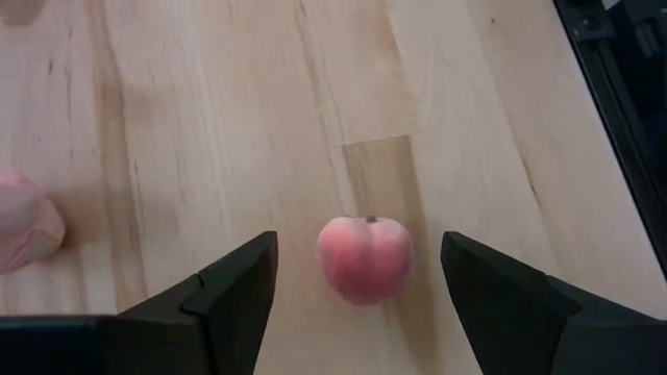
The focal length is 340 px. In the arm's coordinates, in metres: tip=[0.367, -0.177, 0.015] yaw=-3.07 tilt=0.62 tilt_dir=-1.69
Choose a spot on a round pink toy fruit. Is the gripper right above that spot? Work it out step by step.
Round pink toy fruit: pixel (365, 244)
Going straight down, the gripper lands at: (364, 250)
Offset right in the picture ≈ 0.000 m
Offset up in the picture ≈ 0.002 m
Picture right, in the arm's axes = (cos(yaw), sin(yaw)) = (cos(-3.07), sin(-3.07)) = (-0.997, -0.072)
Picture up, in the arm's axes = (-sin(yaw), cos(yaw)) = (0.072, -0.997)
Move = offset right · picture right + offset up · picture up = 0.000 · (-0.997, -0.072) + 0.002 · (0.072, -0.997) = (0.000, -0.002) m
Target = tip + move = (0.367, -0.177) + (0.000, -0.002) = (0.367, -0.179) m
Length of the move = √(0.000² + (-0.002)²) = 0.002 m
Lined up (within 0.02 m)? 0.002 < 0.02, so yes
